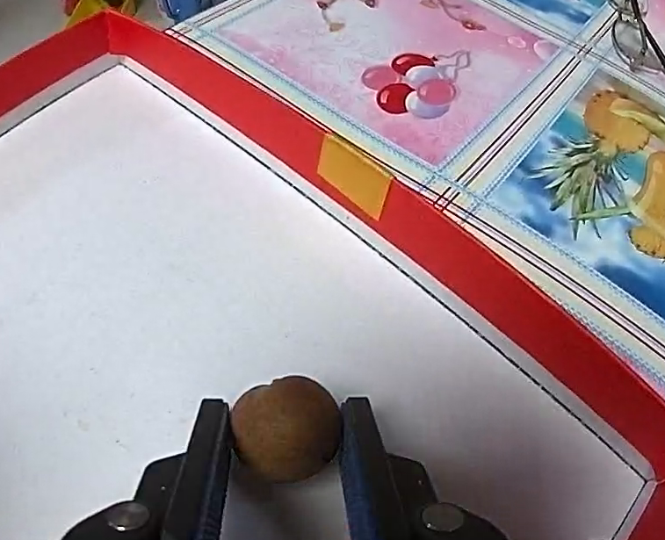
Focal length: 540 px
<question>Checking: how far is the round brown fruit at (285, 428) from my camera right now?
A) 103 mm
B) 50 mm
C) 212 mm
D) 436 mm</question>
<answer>A</answer>
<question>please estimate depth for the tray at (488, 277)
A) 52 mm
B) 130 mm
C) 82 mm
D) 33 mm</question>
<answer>B</answer>
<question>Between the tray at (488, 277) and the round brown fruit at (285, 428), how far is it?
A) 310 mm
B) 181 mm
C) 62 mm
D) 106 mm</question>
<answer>C</answer>
